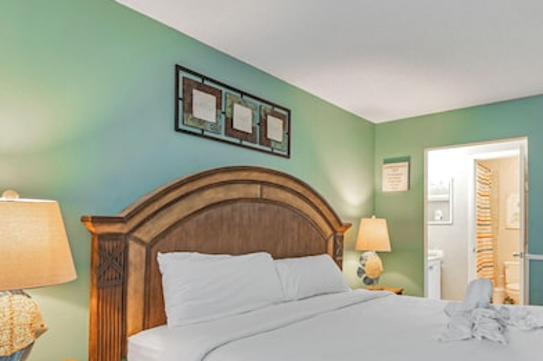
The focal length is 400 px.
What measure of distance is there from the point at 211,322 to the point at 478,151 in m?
4.04

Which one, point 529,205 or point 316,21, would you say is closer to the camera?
point 316,21

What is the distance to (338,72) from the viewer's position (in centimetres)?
329

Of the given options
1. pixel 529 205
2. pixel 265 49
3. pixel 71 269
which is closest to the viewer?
pixel 71 269

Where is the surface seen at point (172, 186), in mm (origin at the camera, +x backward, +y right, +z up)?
(-2446, -559, -45)

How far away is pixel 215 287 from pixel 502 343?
1.48m

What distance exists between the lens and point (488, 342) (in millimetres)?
1634

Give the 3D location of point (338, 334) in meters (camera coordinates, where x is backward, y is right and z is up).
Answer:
(-1.87, 0.33, -0.75)

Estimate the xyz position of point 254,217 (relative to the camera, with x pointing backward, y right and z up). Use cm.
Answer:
(-293, -11, -28)

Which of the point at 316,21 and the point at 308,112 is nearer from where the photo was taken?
the point at 316,21

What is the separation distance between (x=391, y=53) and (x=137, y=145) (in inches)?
71.3

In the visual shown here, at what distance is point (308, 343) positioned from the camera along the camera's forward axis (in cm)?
171

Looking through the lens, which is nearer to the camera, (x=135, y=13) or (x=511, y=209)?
(x=135, y=13)

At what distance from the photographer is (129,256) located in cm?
223

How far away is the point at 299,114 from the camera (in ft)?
12.1

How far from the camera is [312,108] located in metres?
3.83

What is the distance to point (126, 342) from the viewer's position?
2.14 meters

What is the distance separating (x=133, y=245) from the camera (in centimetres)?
226

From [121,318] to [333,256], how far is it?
2.05 meters

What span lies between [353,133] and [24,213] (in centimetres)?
337

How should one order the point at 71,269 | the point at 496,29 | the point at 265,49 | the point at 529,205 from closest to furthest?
the point at 71,269
the point at 496,29
the point at 265,49
the point at 529,205

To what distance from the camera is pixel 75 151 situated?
87.8 inches

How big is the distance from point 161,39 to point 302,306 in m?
1.86
